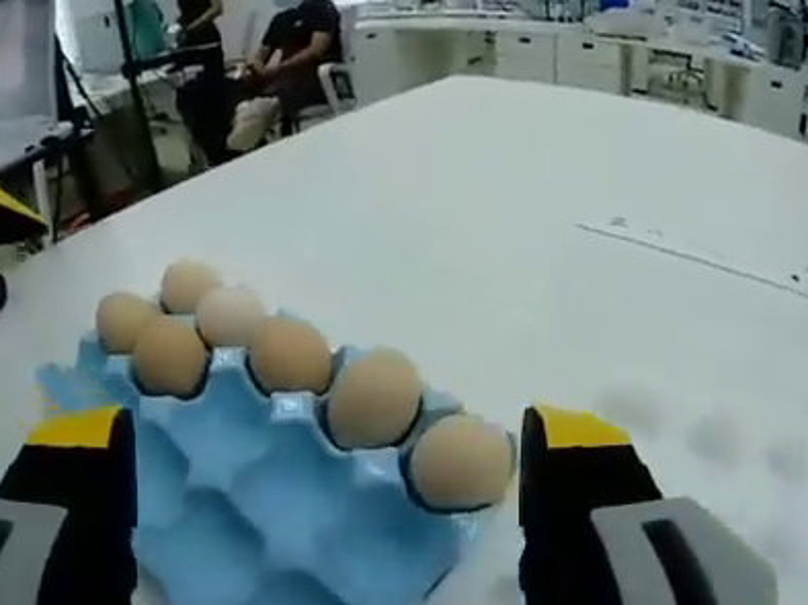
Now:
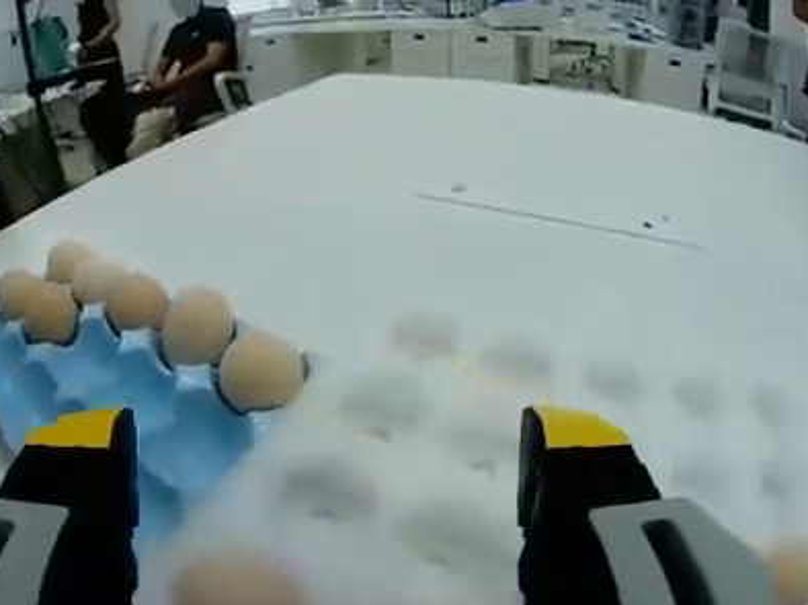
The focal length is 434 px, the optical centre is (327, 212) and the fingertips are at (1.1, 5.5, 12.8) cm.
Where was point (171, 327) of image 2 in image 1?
[335, 386]
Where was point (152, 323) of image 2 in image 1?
[309, 382]
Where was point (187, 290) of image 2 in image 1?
[343, 338]
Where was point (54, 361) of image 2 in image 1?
[176, 421]
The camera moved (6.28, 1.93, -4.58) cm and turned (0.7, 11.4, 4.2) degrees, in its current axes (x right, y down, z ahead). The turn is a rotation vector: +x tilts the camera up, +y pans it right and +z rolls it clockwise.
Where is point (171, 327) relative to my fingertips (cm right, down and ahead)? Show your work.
Same point in image 1: (335, 386)
Lens distortion: too large to triangulate
Estimated depth ~ 22.1 cm
Right of the camera ~ -8.6 cm
Down from the camera ~ 6.3 cm
From the fingertips = (right, down, depth) - fingertips = (-8.6, 6.3, 22.1) - (1.1, 5.5, 12.8) = (-9.7, 0.8, 9.3) cm
Would closing now pinch that exact spot? no
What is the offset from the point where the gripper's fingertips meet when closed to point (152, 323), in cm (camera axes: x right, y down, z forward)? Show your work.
Same point in image 1: (309, 382)
Lens distortion: too large to triangulate
Estimated depth ~ 23.5 cm
Right of the camera ~ -10.3 cm
Down from the camera ~ 6.5 cm
From the fingertips = (right, down, depth) - fingertips = (-10.3, 6.5, 23.5) - (1.1, 5.5, 12.8) = (-11.4, 1.0, 10.7) cm
Would closing now pinch that exact spot? no
